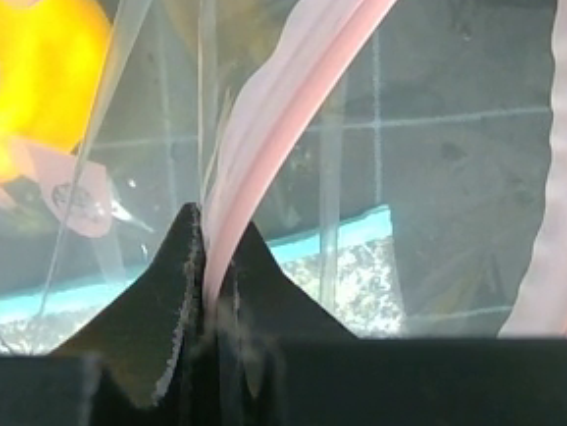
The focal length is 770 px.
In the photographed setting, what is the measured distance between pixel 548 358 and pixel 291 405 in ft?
0.038

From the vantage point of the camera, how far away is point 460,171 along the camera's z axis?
15.61 inches

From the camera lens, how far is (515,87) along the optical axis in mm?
386

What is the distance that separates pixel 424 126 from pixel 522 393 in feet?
1.183

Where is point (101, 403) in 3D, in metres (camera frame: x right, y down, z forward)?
(-0.009, 0.009, 0.039)

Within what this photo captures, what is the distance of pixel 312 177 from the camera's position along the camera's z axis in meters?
0.389

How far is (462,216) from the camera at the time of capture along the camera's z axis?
40.5 cm

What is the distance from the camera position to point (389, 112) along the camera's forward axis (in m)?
0.382

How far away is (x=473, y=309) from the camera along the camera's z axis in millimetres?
421

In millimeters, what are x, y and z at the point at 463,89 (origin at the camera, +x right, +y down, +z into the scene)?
(89, -62, 384)

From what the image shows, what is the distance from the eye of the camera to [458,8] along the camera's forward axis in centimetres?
37.1

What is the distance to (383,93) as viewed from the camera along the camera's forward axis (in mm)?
379

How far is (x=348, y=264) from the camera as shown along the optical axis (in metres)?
0.403

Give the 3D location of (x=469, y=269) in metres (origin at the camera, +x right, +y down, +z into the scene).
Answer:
(0.097, 0.029, 0.415)
